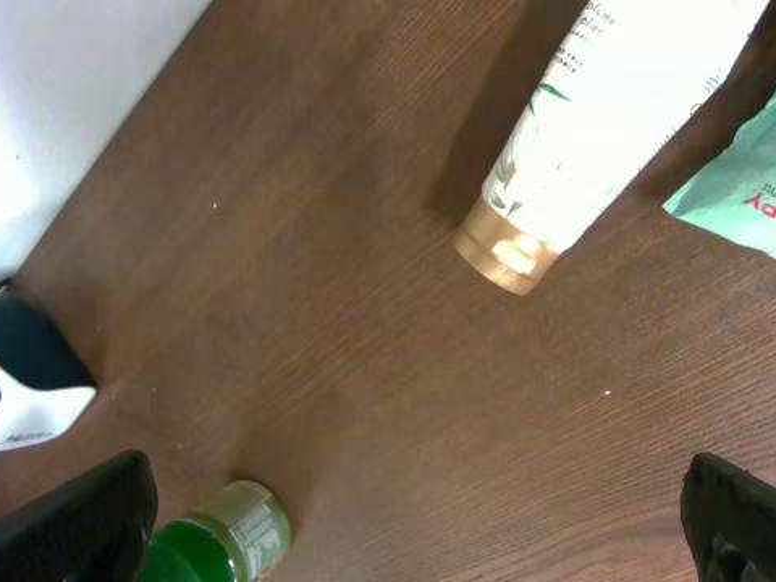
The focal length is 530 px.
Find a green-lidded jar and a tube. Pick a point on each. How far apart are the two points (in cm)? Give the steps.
Green-lidded jar: at (225, 542), depth ≈ 32.1 cm
Tube: at (649, 50), depth ≈ 20.8 cm
Offset across the image ≈ 32.7 cm
Depth offset = 32.1 - 20.8 = 11.3 cm
Straight-line distance = √(offset across the image² + depth offset²) = √(32.7² + 11.3²) = 34.6 cm
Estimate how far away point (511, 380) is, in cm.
29.4
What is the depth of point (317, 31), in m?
0.315
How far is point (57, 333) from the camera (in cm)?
44.6
